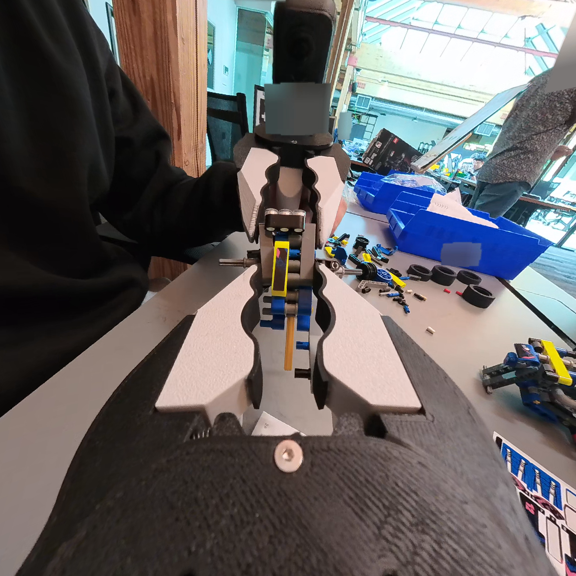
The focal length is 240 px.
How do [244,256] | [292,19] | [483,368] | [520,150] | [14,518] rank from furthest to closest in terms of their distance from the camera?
[520,150] → [244,256] → [483,368] → [292,19] → [14,518]

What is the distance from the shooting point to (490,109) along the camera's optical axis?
1.066m

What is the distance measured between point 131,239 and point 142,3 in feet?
2.112

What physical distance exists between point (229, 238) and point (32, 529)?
38.4cm

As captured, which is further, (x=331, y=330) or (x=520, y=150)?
(x=520, y=150)

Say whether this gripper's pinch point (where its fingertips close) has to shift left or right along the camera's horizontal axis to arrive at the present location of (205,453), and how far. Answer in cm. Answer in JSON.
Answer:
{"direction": "left", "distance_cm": 1.7}

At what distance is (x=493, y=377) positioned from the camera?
0.261 meters

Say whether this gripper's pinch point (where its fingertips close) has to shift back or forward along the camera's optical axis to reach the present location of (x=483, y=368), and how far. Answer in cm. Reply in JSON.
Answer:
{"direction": "forward", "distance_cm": 13.8}

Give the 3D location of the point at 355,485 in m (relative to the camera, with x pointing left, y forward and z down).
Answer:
(-0.013, 0.046, 0.037)

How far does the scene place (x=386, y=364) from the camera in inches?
2.92

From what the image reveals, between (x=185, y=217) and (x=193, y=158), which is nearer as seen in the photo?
(x=185, y=217)

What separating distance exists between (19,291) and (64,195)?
95 mm

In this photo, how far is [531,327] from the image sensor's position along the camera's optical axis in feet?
1.304

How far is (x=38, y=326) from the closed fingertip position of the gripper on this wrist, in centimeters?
23.4

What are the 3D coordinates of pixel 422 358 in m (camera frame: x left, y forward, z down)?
(-0.042, 0.076, 0.022)

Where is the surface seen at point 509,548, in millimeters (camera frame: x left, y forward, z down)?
(-38, 41, 44)

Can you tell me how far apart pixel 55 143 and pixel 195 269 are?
17.9 cm

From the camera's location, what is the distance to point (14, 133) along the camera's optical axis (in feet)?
0.631

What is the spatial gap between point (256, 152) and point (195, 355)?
0.179 metres

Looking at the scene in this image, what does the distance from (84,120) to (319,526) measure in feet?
1.133

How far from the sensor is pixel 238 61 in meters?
4.416

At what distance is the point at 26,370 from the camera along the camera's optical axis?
0.190 metres

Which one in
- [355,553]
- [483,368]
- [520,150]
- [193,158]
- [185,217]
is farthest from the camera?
[520,150]

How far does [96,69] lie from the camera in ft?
0.835

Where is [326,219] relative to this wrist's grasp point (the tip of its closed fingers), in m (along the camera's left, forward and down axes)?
(-0.025, 0.006, -0.030)

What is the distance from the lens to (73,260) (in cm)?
25.4

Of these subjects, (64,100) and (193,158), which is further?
(193,158)
